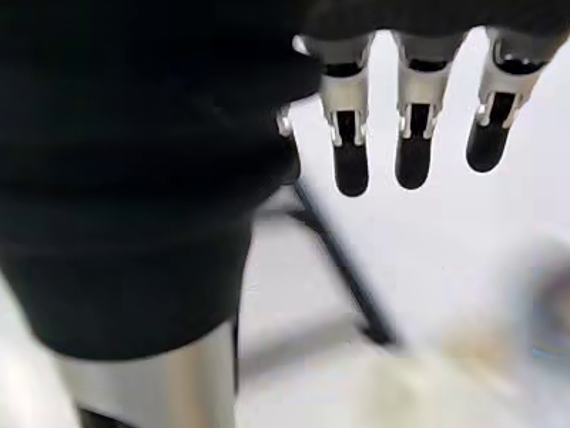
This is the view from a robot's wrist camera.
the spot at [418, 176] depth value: 181 millimeters.
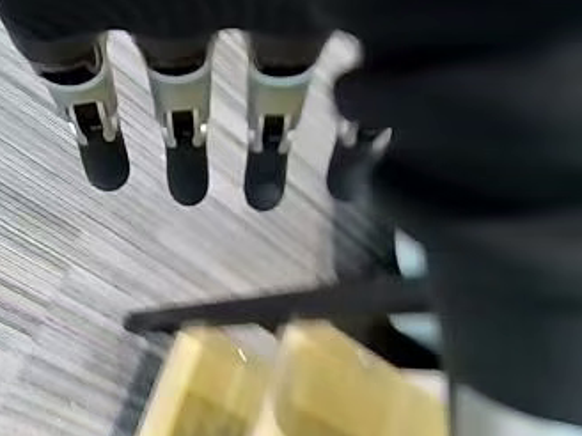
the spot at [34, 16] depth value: 90 millimeters.
